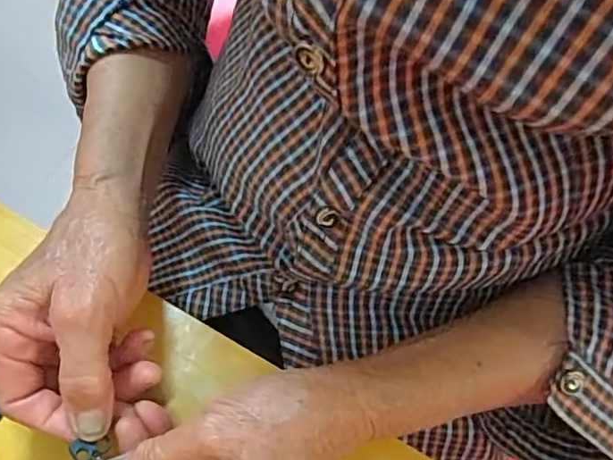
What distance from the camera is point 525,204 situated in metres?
0.256

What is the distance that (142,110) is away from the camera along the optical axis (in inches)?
13.31

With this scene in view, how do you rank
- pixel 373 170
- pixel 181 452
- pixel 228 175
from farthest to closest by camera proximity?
pixel 228 175 → pixel 373 170 → pixel 181 452

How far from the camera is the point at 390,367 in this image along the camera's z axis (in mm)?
266

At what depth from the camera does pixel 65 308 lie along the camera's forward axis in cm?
24.5

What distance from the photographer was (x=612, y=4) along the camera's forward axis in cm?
17.1

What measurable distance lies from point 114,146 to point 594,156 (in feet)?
0.759

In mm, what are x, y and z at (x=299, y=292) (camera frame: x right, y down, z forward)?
(-5, 39, 343)

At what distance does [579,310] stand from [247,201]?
18.7 cm

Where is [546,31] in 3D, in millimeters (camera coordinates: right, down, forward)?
(68, -56, 183)

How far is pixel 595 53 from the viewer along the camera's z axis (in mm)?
178

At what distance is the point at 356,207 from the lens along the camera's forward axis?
0.938 feet

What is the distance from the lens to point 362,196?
28.4 cm

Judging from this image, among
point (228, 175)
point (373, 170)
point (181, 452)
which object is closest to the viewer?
point (181, 452)

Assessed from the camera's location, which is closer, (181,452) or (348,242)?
(181,452)

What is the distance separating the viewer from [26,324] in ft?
0.821

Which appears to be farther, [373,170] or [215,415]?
[373,170]

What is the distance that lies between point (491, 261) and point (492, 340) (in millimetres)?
41

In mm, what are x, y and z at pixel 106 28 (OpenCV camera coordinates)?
(-123, -120, 357)

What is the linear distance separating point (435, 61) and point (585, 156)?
0.107 meters

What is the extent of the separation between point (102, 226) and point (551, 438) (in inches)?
11.53

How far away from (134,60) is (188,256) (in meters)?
0.125
